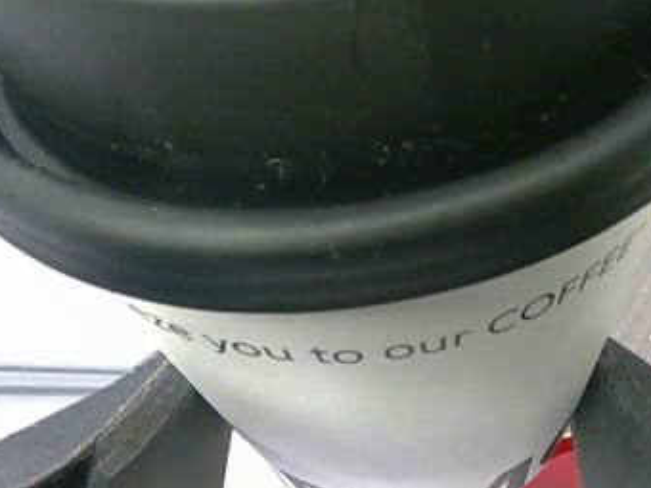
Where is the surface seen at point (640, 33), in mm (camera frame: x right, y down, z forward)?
(24, -16, 54)

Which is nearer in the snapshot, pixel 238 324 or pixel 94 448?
pixel 238 324

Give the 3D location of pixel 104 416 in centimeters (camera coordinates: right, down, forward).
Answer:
(-2.8, 2.2, 9.9)

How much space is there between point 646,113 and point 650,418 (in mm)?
57

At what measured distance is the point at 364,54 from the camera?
0.05 meters

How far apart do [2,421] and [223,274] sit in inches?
28.54

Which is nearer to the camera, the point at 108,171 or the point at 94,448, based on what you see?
the point at 108,171

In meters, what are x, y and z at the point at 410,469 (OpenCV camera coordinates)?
(0.012, 0.032, 0.105)

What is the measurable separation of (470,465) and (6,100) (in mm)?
76

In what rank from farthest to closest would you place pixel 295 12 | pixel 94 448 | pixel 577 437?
pixel 577 437
pixel 94 448
pixel 295 12

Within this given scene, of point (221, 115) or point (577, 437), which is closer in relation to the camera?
point (221, 115)

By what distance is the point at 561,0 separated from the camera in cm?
4.8

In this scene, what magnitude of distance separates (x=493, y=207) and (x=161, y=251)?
22 millimetres

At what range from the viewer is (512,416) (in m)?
0.10

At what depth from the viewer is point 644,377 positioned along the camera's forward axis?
106 mm

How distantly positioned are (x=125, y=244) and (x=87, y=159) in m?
0.01

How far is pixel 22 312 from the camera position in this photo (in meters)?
0.73

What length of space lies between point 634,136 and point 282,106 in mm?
24

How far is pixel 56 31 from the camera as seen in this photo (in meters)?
0.05

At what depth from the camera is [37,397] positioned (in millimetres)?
748

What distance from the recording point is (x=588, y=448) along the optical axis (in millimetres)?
124

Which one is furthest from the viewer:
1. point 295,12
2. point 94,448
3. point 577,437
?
point 577,437

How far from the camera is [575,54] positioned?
2.04 inches
